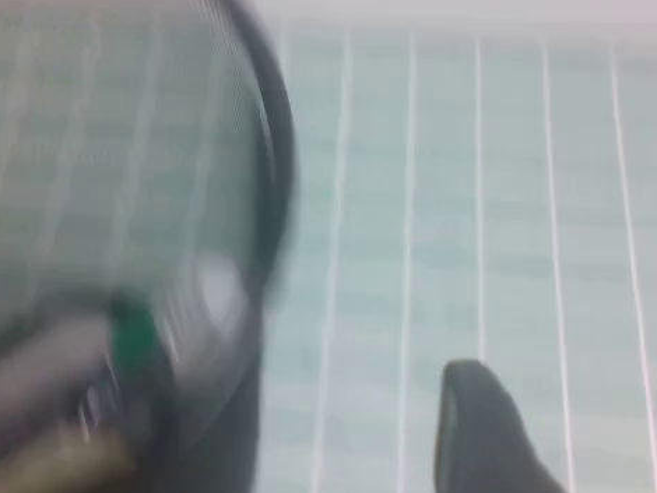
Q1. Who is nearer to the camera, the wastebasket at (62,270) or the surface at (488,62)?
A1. the wastebasket at (62,270)

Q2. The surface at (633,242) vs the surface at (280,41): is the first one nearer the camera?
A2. yes

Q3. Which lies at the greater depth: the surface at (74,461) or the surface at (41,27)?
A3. the surface at (41,27)

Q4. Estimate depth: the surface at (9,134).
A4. 630 millimeters

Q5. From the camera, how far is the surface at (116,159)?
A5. 615 millimeters

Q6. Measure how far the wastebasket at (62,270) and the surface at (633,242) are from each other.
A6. 383 millimeters

